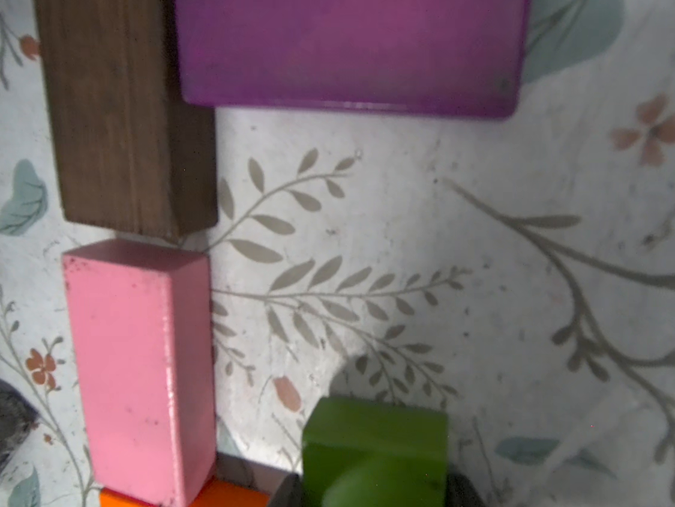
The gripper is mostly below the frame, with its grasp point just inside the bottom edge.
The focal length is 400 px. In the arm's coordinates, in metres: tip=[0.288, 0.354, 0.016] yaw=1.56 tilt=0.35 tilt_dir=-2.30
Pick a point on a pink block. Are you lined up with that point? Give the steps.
Pink block: at (134, 368)
Going straight down, the gripper lands at: (381, 496)
Error right in the image ~ -0.057 m
Error up in the image ~ 0.027 m
Image right, in the arm's axes = (cos(yaw), sin(yaw)) = (cos(1.56), sin(1.56)) = (0.011, 1.000)
Image up, in the arm's axes = (-sin(yaw), cos(yaw)) = (-1.000, 0.011)
Move = error right * image right + error up * image up = -0.057 * (0.011, 1.000) + 0.027 * (-1.000, 0.011) = (-0.028, -0.057) m
Goal = tip + move = (0.288, 0.354) + (-0.028, -0.057) = (0.260, 0.297) m
Distance to move = sqrt((-0.028)**2 + (-0.057)**2) = 0.064 m
Lined up (within 0.02 m)? 0.064 >= 0.02, so no
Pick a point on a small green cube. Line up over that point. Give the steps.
Small green cube: at (375, 443)
Going straight down, the gripper lands at: (381, 496)
Error right in the image ~ 0.001 m
Error up in the image ~ 0.019 m
Image right, in the arm's axes = (cos(yaw), sin(yaw)) = (cos(1.56), sin(1.56)) = (0.011, 1.000)
Image up, in the arm's axes = (-sin(yaw), cos(yaw)) = (-1.000, 0.011)
Move = error right * image right + error up * image up = 0.001 * (0.011, 1.000) + 0.019 * (-1.000, 0.011) = (-0.019, 0.001) m
Goal = tip + move = (0.288, 0.354) + (-0.019, 0.001) = (0.269, 0.355) m
Distance to move = sqrt((-0.019)**2 + 0.001**2) = 0.019 m
Already lined up (within 0.02 m)? 0.019 < 0.02, so yes
